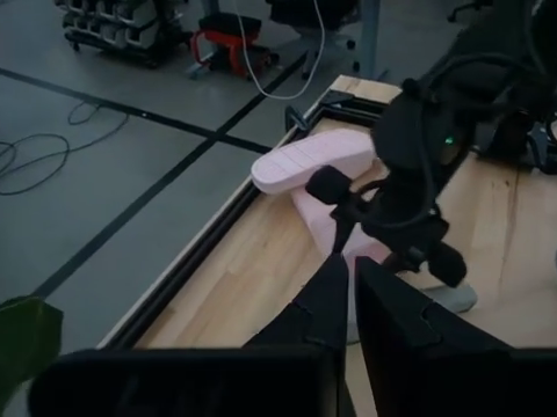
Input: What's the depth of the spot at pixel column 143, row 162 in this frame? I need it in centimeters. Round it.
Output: 216 cm
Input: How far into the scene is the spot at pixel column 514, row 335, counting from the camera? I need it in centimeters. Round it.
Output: 42 cm
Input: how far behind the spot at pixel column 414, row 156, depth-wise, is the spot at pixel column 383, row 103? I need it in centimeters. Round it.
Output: 49 cm
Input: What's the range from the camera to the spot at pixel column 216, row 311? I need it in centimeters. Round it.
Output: 50 cm
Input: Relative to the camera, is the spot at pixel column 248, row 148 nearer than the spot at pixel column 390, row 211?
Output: No
